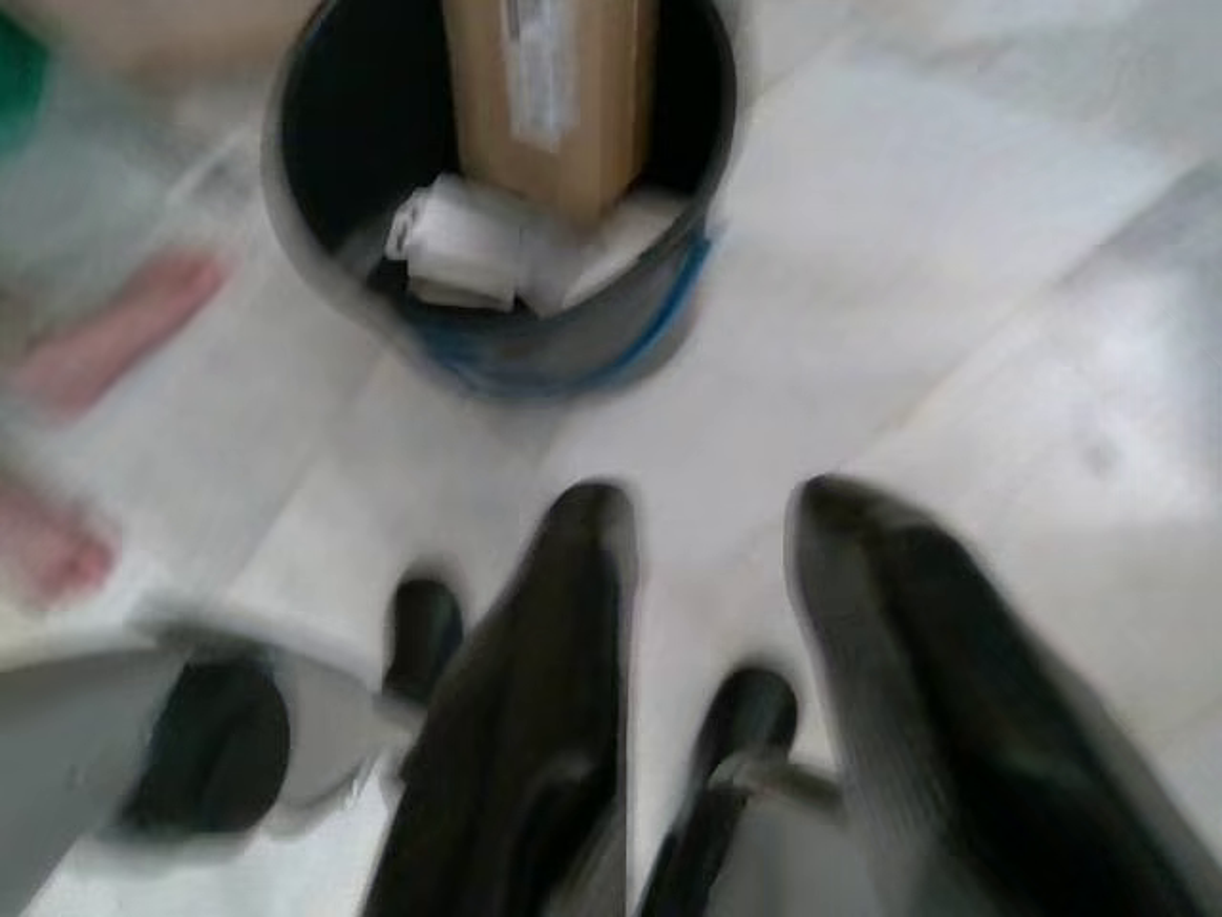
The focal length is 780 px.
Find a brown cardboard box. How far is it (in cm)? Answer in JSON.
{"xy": [554, 75], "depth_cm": 44.9}
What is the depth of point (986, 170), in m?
0.65
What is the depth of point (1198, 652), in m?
0.60
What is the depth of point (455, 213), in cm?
56.9
